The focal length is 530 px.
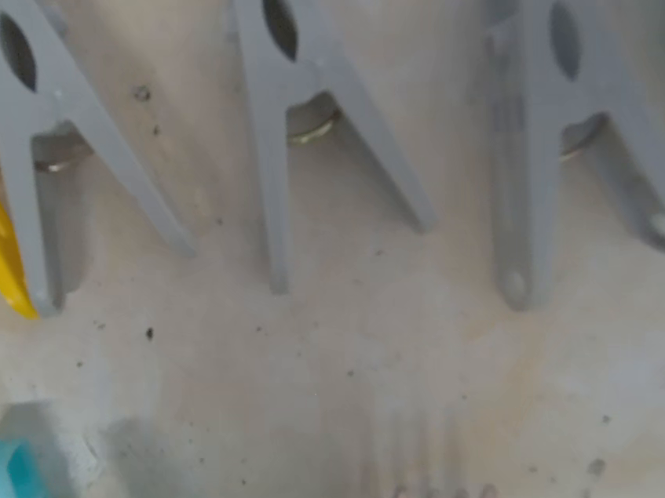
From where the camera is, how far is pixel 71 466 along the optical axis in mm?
97

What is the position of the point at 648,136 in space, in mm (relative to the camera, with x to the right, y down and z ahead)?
(51, -18, 106)

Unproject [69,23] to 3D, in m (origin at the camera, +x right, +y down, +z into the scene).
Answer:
(-0.046, -0.037, 0.085)

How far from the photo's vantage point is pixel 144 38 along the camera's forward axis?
0.291 ft

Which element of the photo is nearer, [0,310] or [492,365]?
[0,310]

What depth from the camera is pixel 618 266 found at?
4.50 inches

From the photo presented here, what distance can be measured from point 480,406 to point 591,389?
0.072 ft

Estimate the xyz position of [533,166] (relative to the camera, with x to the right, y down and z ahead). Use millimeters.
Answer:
(32, -13, 99)

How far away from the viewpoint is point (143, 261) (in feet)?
0.309

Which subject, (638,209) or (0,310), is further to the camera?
(638,209)

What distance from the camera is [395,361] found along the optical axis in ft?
0.356

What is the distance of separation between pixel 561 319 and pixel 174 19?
0.089 m

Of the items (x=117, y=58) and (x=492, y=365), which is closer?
(x=117, y=58)

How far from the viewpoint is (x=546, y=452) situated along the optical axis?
11.8cm

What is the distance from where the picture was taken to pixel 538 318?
0.370 feet

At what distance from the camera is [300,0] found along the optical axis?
3.52 inches

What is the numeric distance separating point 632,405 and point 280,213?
0.080 metres

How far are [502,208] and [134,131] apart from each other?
6.9cm

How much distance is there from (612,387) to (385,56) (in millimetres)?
75

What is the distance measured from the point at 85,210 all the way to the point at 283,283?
0.039m

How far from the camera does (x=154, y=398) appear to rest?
0.099 meters
